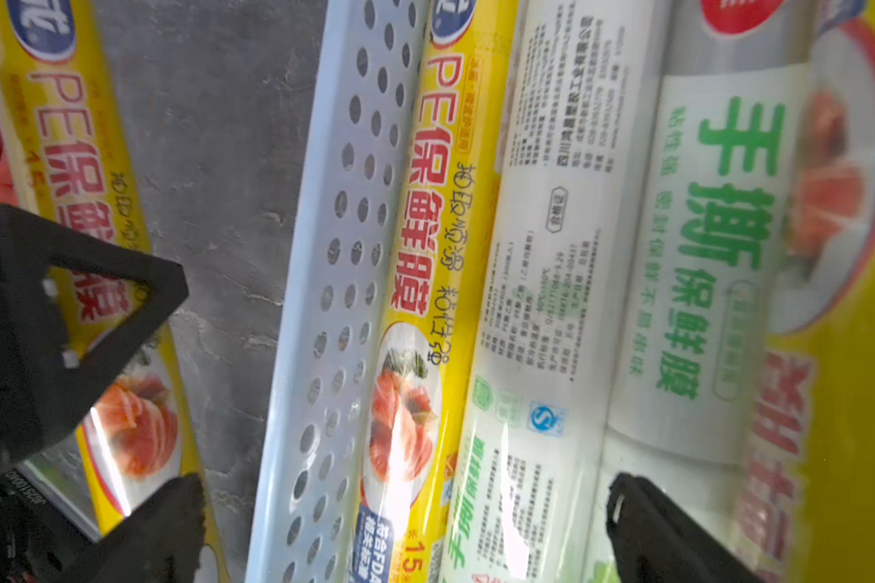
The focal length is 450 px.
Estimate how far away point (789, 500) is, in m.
0.101
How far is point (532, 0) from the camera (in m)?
0.157
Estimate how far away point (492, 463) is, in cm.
14.9
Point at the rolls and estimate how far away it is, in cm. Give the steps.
Location: (550, 277)
Edges: (490, 250), (628, 272)
Size in pixels = √((628 − 490)² + (272 − 250)²) = 140 px
Real size ≈ 4.2 cm
Distance from the camera = focal length × real size / size in pixels = 450 × 4.2 / 140 = 13.5 cm
